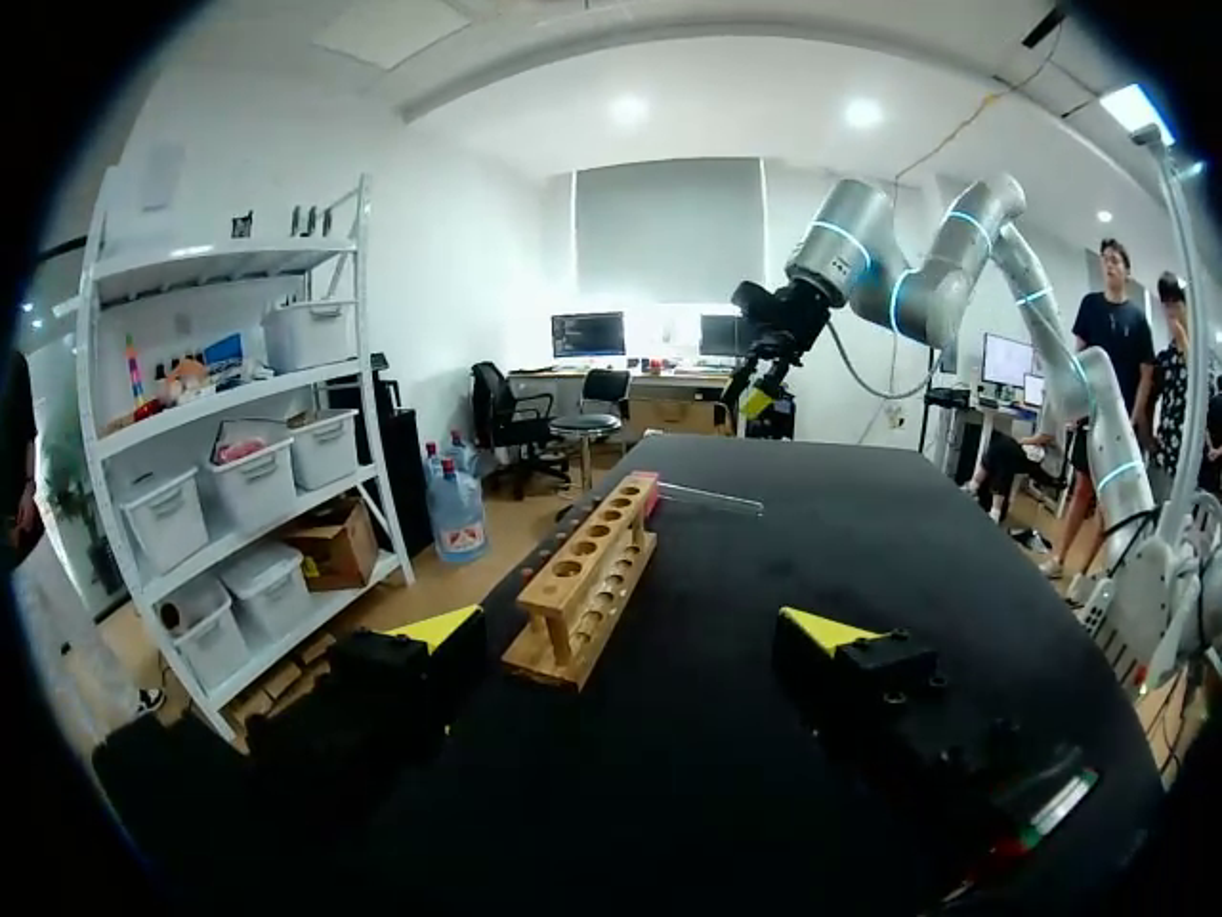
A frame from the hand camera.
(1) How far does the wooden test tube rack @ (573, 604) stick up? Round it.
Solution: 8 cm.
